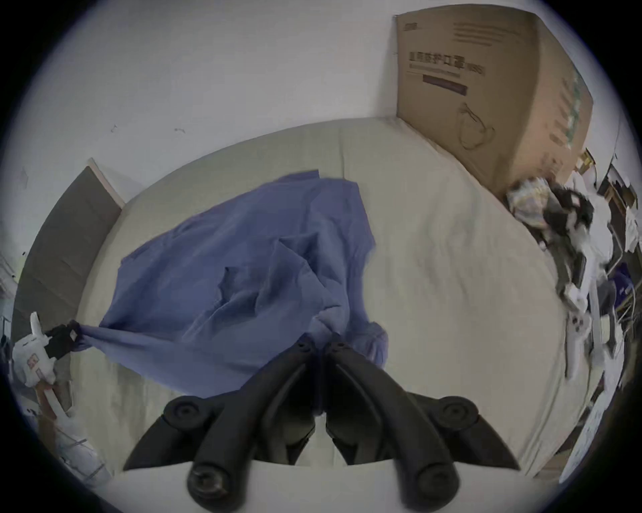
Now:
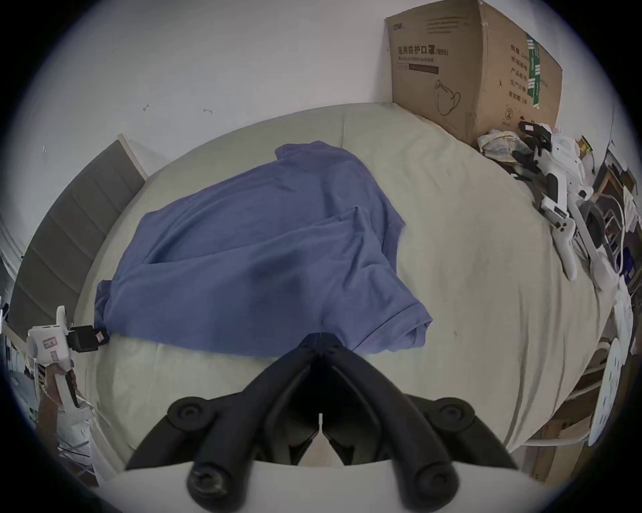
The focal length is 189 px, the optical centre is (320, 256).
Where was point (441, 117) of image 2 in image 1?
[462, 150]
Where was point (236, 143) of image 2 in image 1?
[210, 179]
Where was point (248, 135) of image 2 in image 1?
[225, 165]
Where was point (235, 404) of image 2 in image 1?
on the gripper
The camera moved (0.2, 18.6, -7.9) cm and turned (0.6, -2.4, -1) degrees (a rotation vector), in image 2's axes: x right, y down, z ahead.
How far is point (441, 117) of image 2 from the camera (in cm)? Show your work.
Same point in image 1: (462, 150)
Lens distortion: too large to triangulate
Estimated depth ≈ 43.9 cm
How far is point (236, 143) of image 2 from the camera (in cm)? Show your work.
Same point in image 1: (210, 179)
Lens distortion: too large to triangulate
Estimated depth ≈ 57.9 cm
